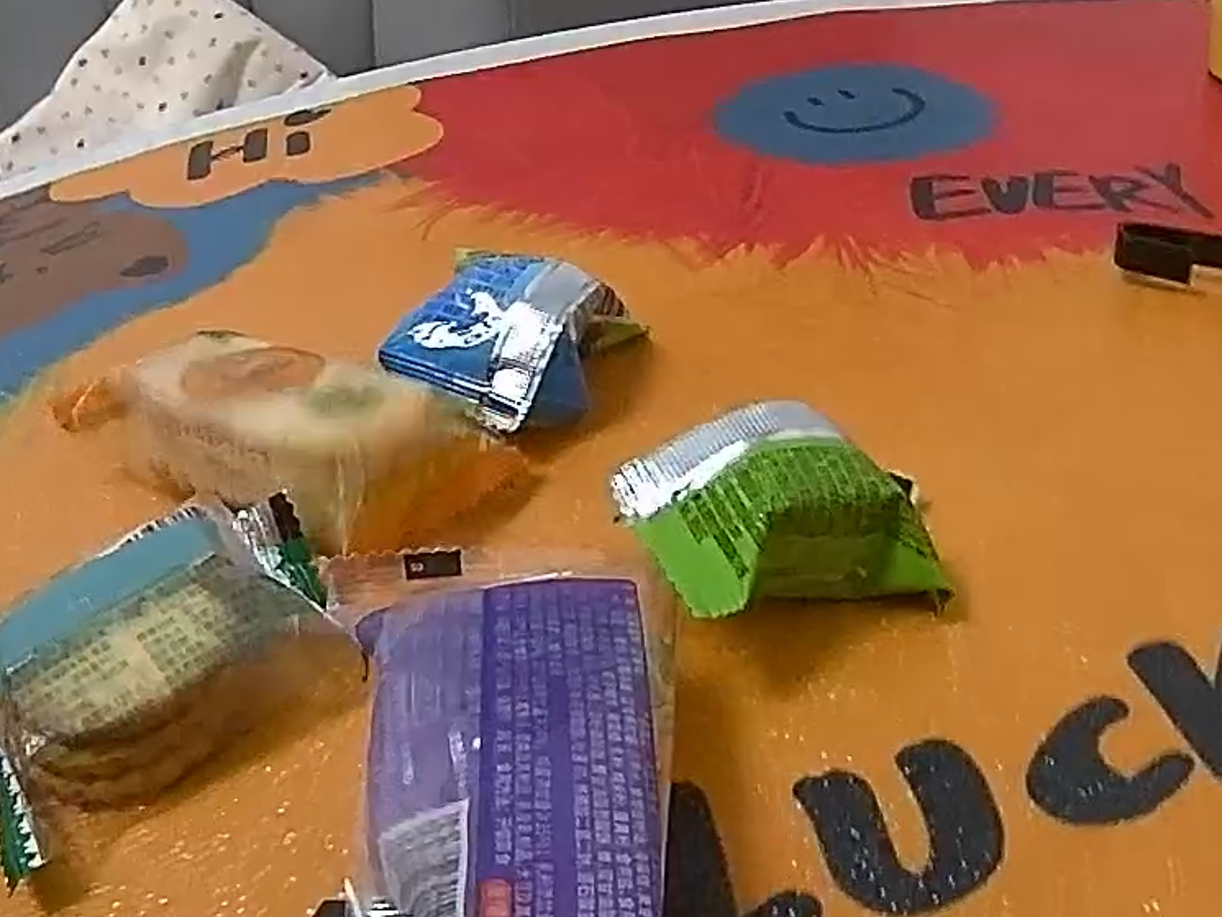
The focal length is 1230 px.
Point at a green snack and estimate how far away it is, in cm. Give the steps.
Location: (755, 509)
Edge pixels: (621, 519), (914, 497)
Size in pixels = √((914 - 621)² + (519 - 497)²) = 294 px
Real size ≈ 5.0 cm
Depth = focal length × real size / size in pixels = 1230 × 5.0 / 294 = 20.9 cm
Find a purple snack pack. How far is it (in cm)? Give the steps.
Location: (509, 871)
Edge pixels: (353, 897), (658, 897)
Size in pixels = 658 - 353 = 305 px
Real size ≈ 3.4 cm
Depth = focal length × real size / size in pixels = 1230 × 3.4 / 305 = 13.7 cm
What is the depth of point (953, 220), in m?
0.308
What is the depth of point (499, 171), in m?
0.372
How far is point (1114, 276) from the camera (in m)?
0.278
